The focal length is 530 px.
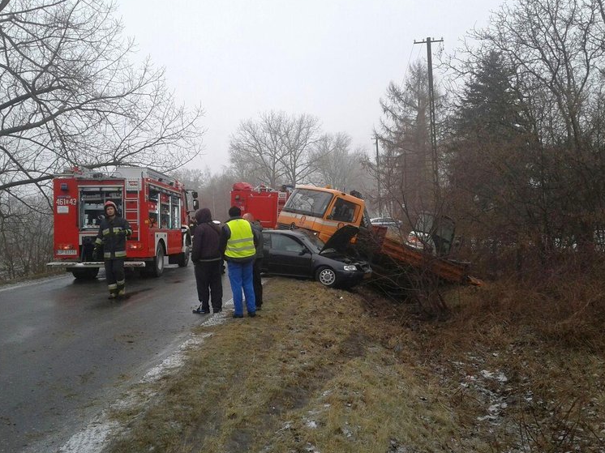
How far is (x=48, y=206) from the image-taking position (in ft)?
56.5

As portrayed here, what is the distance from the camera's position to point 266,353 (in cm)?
632

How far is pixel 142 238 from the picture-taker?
510 inches

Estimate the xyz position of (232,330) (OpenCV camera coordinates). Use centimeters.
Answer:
(-96, 142, 721)

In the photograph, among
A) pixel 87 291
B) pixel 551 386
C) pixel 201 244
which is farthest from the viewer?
pixel 87 291

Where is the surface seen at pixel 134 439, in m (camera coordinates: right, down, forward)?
(-1.24, 1.57, 3.85)

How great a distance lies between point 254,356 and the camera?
615cm

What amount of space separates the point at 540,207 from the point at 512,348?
15.8 feet

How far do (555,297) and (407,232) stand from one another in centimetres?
300

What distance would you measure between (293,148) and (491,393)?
2644 inches

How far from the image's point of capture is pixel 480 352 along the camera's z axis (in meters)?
8.47

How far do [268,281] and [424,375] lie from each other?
256 inches

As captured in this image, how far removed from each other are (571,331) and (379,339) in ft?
9.29

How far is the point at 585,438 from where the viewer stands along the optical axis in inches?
202

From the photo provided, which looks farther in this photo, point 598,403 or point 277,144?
point 277,144

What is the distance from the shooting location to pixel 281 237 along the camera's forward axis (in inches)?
533

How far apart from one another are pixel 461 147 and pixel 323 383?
10.3 meters

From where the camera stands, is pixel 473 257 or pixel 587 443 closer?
pixel 587 443

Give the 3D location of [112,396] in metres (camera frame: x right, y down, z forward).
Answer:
(-1.74, 1.56, 4.80)

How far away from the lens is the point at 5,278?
73.8ft

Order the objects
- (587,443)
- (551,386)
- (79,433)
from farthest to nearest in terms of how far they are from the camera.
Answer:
(551,386), (587,443), (79,433)

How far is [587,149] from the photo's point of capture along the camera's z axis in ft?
37.0

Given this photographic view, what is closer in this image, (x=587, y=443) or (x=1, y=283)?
(x=587, y=443)
